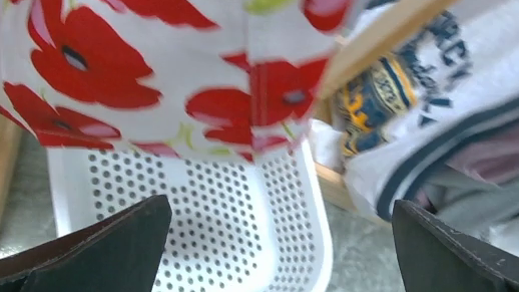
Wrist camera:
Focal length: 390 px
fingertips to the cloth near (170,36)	71 mm
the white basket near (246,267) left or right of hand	Left
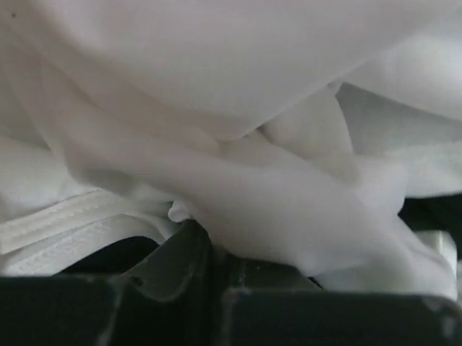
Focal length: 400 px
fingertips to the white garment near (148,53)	68 mm
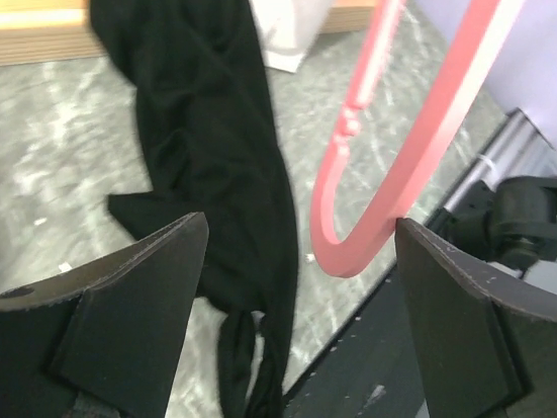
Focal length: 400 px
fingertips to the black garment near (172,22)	292 mm
